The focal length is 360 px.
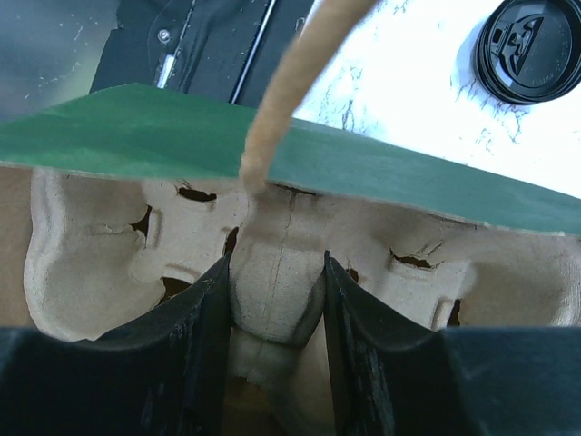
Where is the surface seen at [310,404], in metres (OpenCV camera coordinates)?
(0.006, 0.070, 0.135)

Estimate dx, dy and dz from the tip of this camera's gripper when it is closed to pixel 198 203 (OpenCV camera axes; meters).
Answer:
(-0.040, -0.028, 0.024)

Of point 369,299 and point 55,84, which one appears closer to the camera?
point 369,299

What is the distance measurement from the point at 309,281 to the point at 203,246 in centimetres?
6.5

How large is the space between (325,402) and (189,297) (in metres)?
0.071

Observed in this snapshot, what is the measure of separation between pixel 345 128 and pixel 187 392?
29.3 cm

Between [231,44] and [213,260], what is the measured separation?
0.777ft

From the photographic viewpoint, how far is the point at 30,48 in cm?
32.3

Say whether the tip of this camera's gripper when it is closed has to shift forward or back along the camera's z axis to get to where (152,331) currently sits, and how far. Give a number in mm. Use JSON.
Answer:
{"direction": "back", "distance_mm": 71}

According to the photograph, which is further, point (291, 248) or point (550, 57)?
point (550, 57)

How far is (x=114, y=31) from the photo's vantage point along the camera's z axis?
32.1 centimetres

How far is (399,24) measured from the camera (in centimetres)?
32.2

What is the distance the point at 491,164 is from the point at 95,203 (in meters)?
0.333

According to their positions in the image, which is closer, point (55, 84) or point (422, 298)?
point (422, 298)

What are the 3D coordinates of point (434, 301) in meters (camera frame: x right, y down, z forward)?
(0.067, 0.039, 0.169)

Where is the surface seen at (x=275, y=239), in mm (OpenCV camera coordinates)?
(-7, 8, 138)

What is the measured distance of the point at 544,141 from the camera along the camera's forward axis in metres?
0.334

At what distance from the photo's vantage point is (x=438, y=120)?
0.332m

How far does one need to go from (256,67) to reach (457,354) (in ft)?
1.106

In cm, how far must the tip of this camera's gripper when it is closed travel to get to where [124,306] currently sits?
7.9

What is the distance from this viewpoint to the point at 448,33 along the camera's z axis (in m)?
0.322

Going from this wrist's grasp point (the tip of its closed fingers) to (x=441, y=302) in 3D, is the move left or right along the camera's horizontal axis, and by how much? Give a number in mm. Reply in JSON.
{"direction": "right", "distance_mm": 77}

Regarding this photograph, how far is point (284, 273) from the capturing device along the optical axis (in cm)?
13.3

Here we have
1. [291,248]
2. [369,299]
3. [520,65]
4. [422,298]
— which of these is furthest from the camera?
[520,65]

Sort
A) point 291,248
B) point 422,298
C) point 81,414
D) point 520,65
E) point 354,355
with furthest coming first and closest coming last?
point 520,65, point 422,298, point 291,248, point 354,355, point 81,414

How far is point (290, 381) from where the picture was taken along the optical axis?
0.449ft

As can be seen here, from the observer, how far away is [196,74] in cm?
32.8
